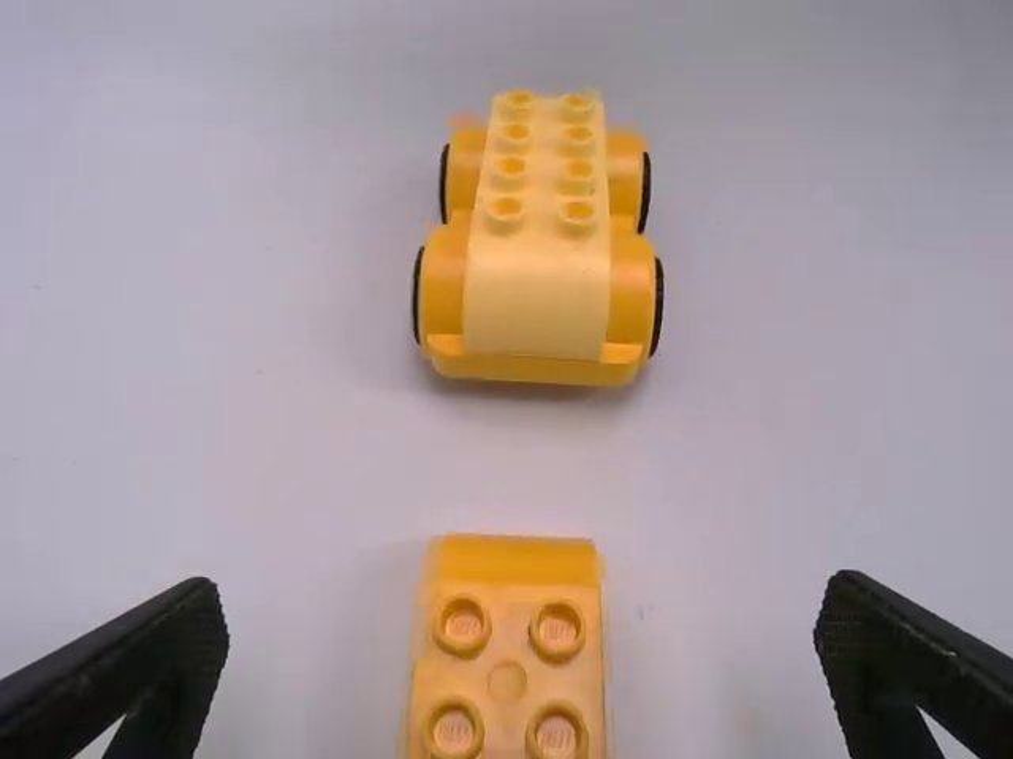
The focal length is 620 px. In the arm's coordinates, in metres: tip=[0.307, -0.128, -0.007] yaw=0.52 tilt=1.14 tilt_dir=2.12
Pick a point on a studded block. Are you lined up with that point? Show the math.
Studded block: at (507, 672)
Spot straight below the gripper: (526, 628)
Error right in the image ~ -0.003 m
Error up in the image ~ -0.007 m
Image right, in the arm's axes = (cos(yaw), sin(yaw)) = (cos(0.52), sin(0.52)) = (0.868, 0.497)
Image up, in the arm's axes = (-sin(yaw), cos(yaw)) = (-0.497, 0.868)
Move = error right * image right + error up * image up = -0.003 * (0.868, 0.497) + (-0.007) * (-0.497, 0.868) = (0.001, -0.008) m
New position = tip + move = (0.307, -0.128) + (0.001, -0.008) = (0.308, -0.136) m
Distance to move = sqrt(0.001**2 + (-0.008)**2) = 0.008 m
Lined up (within 0.02 m)? 0.008 < 0.02, so yes
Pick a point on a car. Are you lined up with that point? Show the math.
Car: at (538, 244)
Spot straight below the gripper: (526, 628)
Error right in the image ~ 0.004 m
Error up in the image ~ 0.078 m
Image right, in the arm's axes = (cos(yaw), sin(yaw)) = (cos(0.52), sin(0.52)) = (0.868, 0.497)
Image up, in the arm's axes = (-sin(yaw), cos(yaw)) = (-0.497, 0.868)
Move = error right * image right + error up * image up = 0.004 * (0.868, 0.497) + 0.078 * (-0.497, 0.868) = (-0.035, 0.070) m
New position = tip + move = (0.307, -0.128) + (-0.035, 0.070) = (0.272, -0.058) m
Distance to move = sqrt((-0.035)**2 + 0.070**2) = 0.078 m
Lined up (within 0.02 m)? 0.078 >= 0.02, so no
